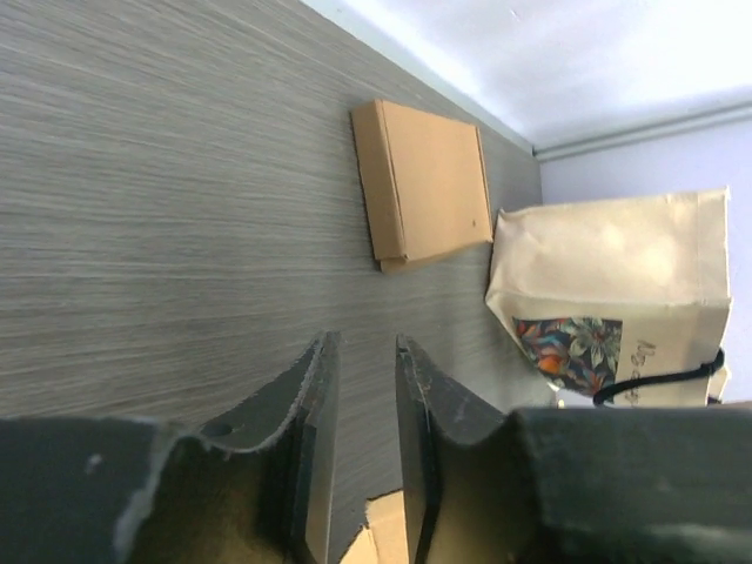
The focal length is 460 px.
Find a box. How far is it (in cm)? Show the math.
Location: (418, 158)
Opposite edges: (412, 109), (437, 259)
Apparent size = √((437 - 412)² + (259 - 109)²) = 152 px
Physical size ≈ 13.6 cm
Distance from the camera = focal length × physical size / apparent size = 460 × 13.6 / 152 = 41.2 cm
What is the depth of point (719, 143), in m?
0.73
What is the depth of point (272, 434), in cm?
6.6
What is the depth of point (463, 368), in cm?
53.3
